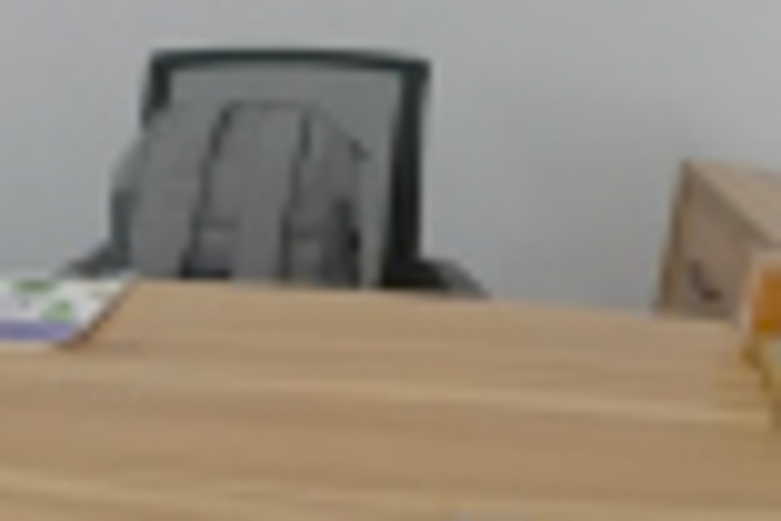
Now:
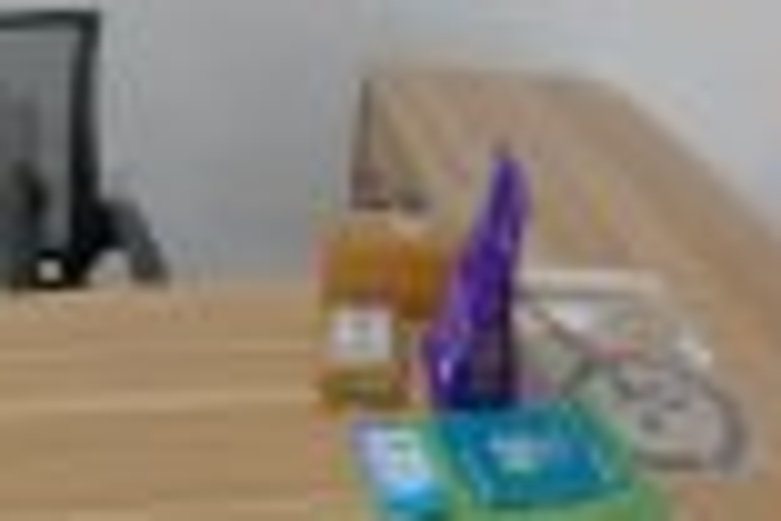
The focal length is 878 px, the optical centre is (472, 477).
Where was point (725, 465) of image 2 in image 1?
out of view
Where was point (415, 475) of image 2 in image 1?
out of view
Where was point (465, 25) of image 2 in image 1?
[757, 135]
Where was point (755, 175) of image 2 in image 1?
out of view
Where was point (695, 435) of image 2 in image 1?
out of view
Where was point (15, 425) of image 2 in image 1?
[427, 408]
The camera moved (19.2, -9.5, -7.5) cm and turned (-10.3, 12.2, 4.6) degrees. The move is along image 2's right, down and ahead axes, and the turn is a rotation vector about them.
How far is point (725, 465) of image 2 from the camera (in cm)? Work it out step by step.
Match in image 1: out of view, so can't triangulate
Depth ≈ 69.4 cm
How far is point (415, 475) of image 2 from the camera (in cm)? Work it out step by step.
Match in image 1: out of view, so can't triangulate
Depth ≈ 59.2 cm
